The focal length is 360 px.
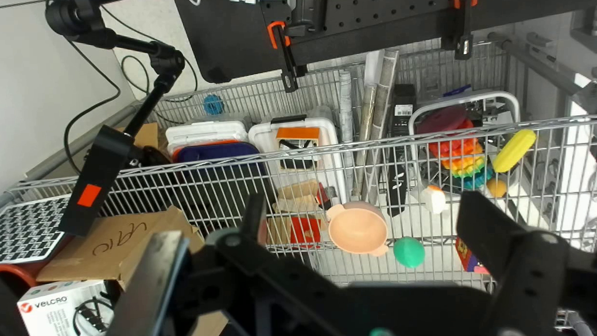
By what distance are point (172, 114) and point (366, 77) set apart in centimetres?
85.9

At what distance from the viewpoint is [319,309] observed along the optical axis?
0.262 feet

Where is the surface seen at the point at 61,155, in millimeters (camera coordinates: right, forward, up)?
(-758, 1143, 41)

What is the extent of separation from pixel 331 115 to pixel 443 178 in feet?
1.388

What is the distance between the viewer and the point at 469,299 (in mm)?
91

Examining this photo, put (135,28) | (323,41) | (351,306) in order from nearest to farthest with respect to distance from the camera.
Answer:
(351,306), (323,41), (135,28)

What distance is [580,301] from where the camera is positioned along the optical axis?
0.371 feet

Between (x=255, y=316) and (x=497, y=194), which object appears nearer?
(x=255, y=316)

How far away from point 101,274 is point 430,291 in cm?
82.5

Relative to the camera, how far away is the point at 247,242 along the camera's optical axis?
0.379 feet

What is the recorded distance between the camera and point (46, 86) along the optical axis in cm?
114.9

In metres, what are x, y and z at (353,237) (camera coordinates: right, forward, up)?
(0.113, 0.724, -0.142)

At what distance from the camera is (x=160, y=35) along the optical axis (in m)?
1.386

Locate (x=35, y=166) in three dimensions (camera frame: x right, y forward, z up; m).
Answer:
(-0.799, 1.083, 0.004)

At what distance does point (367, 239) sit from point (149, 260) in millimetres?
645

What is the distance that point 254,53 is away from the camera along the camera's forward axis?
600 millimetres

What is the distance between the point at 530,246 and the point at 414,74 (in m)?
1.181

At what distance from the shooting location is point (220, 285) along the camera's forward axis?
0.113 metres

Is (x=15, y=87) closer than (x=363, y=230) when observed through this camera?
No

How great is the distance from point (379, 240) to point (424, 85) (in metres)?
0.713

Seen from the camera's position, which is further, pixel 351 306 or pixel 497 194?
pixel 497 194

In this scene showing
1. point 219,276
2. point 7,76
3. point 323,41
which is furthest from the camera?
point 7,76

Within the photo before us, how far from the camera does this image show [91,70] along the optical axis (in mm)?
1337
